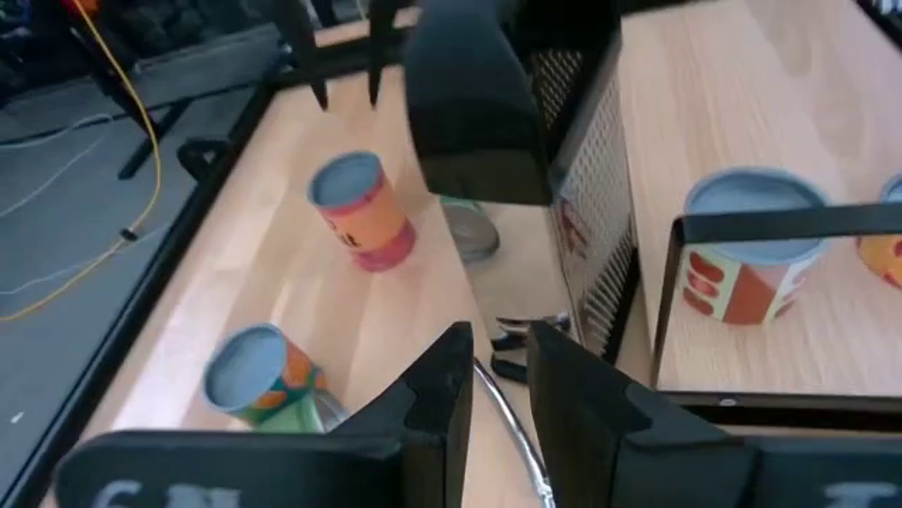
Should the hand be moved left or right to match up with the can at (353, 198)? left
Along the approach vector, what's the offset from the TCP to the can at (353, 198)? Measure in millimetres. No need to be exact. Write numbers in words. two hundred fifty-four millimetres
